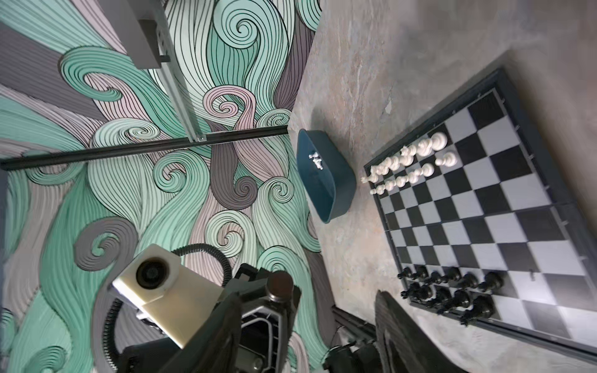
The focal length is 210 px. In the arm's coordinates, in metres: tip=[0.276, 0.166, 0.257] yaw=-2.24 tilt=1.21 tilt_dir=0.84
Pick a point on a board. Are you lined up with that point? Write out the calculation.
Board: at (492, 215)
Going straight down, the gripper lands at: (581, 201)
Offset right in the image ≈ -0.047 m
Offset up in the image ≈ -0.036 m
Image right, in the arm's axes = (cos(yaw), sin(yaw)) = (cos(-2.24), sin(-2.24)) = (-0.620, -0.784)
Image up, in the arm's axes = (-sin(yaw), cos(yaw)) = (0.784, -0.620)
Move = offset right · image right + offset up · image up = -0.047 · (-0.620, -0.784) + (-0.036) · (0.784, -0.620) = (0.001, 0.059) m
New position = tip + move = (0.276, 0.166) + (0.001, 0.059) = (0.277, 0.225) m
Length of the move = √(0.001² + 0.059²) = 0.059 m
Lined up (within 0.02 m)? 0.059 ≥ 0.02, so no
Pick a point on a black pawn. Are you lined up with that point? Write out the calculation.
Black pawn: at (494, 283)
Going straight down, the gripper lands at: (581, 201)
Offset right in the image ≈ -0.021 m
Offset up in the image ≈ -0.101 m
Image right, in the arm's axes = (cos(yaw), sin(yaw)) = (cos(-2.24), sin(-2.24)) = (-0.620, -0.784)
Image up, in the arm's axes = (-sin(yaw), cos(yaw)) = (0.784, -0.620)
Move = offset right · image right + offset up · image up = -0.021 · (-0.620, -0.784) + (-0.101) · (0.784, -0.620) = (-0.066, 0.079) m
New position = tip + move = (0.276, 0.166) + (-0.066, 0.079) = (0.210, 0.245) m
Length of the move = √((-0.066)² + 0.079²) = 0.103 m
Lined up (within 0.02 m)? 0.103 ≥ 0.02, so no
